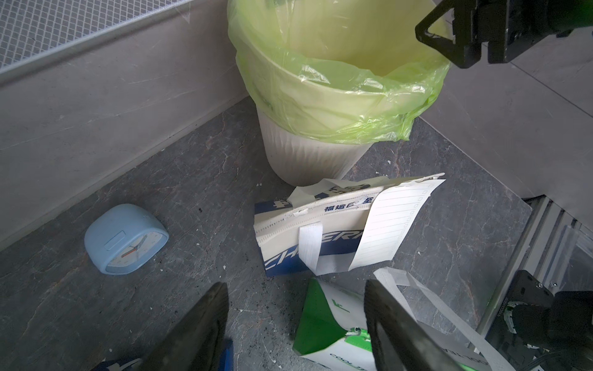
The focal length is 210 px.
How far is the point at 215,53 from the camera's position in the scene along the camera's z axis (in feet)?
1.489

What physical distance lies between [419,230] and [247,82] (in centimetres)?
45.3

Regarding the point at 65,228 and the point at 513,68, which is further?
the point at 513,68

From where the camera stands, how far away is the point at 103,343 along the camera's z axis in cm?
34.2

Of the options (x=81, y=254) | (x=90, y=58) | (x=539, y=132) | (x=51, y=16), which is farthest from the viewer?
(x=539, y=132)

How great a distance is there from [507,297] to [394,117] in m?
0.465

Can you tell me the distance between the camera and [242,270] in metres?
0.402

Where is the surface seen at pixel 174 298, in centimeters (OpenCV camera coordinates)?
(-22.0, 20.5, 37.5)

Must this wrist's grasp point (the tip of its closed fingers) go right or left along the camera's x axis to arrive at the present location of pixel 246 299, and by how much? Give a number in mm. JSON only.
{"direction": "left", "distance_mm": 91}

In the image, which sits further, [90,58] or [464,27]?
[90,58]

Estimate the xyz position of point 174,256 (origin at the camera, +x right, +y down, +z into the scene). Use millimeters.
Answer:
(-235, 143, 401)

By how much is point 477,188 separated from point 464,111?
19.7 centimetres

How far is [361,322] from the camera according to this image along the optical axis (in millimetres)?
188

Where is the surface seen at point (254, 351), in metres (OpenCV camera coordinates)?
(-0.072, 0.279, 0.355)

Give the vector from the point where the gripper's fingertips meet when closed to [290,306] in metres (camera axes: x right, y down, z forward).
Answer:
(-0.010, 0.174, 0.290)

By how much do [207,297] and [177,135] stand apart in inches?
20.11

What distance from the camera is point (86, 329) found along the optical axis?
34.7 cm

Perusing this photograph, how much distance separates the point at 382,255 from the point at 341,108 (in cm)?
18.7

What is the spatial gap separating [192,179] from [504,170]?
810 mm

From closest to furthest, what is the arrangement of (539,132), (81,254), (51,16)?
1. (51,16)
2. (81,254)
3. (539,132)

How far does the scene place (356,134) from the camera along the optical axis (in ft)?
0.832

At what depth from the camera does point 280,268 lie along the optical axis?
276mm

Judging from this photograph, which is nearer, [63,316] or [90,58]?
[90,58]

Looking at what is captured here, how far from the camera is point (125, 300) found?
36.7cm

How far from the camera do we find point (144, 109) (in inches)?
16.76

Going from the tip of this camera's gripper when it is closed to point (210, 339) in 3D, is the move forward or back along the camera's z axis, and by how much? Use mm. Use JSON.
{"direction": "back", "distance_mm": 20}

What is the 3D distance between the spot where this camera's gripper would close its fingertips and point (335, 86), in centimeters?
17.5
